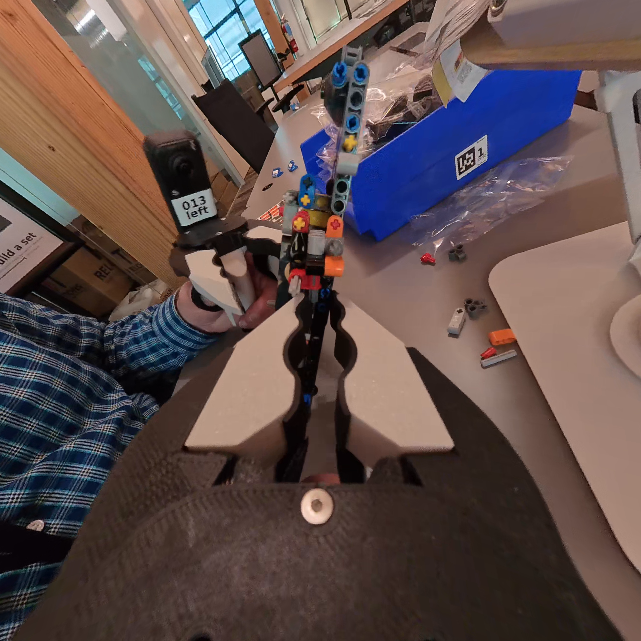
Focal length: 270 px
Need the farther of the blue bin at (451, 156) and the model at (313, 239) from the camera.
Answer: blue bin
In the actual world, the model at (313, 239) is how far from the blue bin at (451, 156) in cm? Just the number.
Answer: 28.2
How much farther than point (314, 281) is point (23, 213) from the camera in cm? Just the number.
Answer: 38.1
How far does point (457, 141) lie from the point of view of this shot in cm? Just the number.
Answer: 29.1
